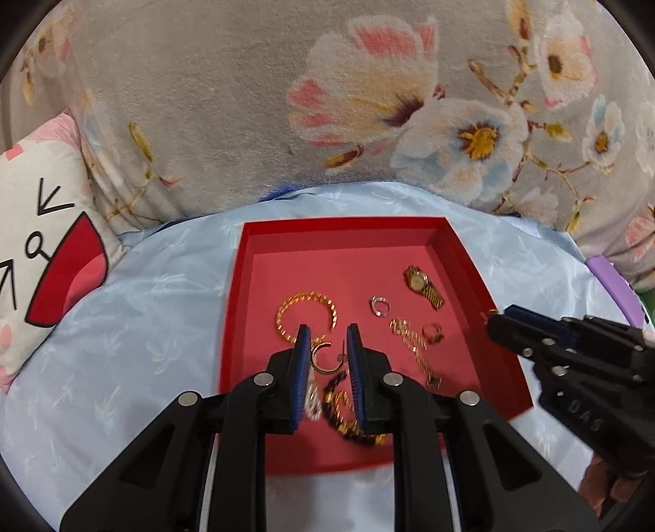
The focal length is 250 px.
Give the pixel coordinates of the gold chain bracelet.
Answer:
[305, 313]

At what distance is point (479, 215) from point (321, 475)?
1.271 ft

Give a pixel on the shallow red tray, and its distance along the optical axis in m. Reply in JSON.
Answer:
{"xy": [463, 262], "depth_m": 0.252}

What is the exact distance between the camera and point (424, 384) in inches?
7.82

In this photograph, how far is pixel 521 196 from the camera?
347mm

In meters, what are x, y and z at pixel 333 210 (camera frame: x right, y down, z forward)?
(0.007, -0.071, 0.325)

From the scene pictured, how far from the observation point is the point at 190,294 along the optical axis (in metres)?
0.262

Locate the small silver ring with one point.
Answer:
(380,306)

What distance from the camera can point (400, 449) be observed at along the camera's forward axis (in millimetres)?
49

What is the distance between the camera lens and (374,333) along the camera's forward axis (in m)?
0.235

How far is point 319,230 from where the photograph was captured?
28.5 cm

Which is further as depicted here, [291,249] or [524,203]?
[524,203]

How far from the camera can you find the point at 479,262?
29.1cm

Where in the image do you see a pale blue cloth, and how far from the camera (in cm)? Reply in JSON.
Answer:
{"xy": [135, 327], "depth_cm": 22.5}

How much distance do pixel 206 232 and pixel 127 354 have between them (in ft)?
0.651

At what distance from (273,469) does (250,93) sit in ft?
1.229

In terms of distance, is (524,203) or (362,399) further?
(524,203)

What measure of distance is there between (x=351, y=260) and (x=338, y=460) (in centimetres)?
21.6

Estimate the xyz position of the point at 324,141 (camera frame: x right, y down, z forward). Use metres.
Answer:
(-0.004, -0.158, 0.295)

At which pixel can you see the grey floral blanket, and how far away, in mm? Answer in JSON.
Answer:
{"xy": [197, 102], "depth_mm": 231}

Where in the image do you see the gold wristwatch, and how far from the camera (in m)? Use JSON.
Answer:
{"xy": [424, 286], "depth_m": 0.263}

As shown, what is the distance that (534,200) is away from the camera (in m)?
0.345

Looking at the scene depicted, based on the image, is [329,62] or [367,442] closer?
[367,442]
